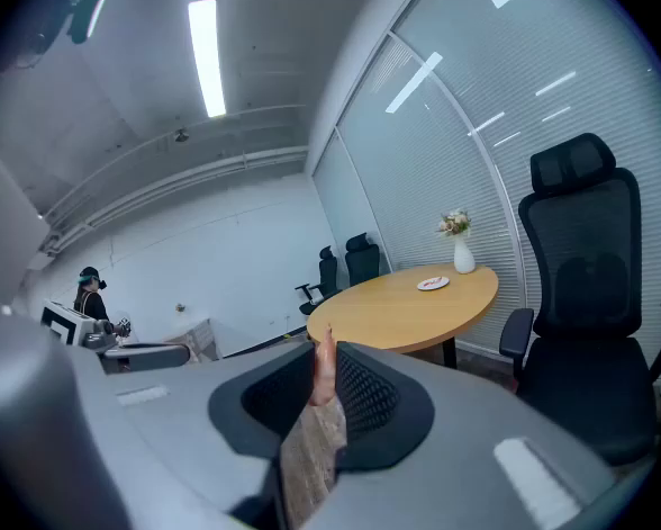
<question>Is it the surface at <178, 320> or the surface at <437, 151> that's closer to the camera?</question>
<answer>the surface at <437, 151></answer>
<question>Is it the surface at <188, 227> or the surface at <372, 341> that's closer to the camera?</question>
<answer>the surface at <372, 341></answer>
<question>Is it the surface at <222, 141> or the surface at <376, 188> that's closer to the camera?</question>
<answer>the surface at <376, 188></answer>
<question>does the surface at <243, 310> sit further than 3.3 feet away from the lens
Answer yes or no.</question>
<answer>yes</answer>
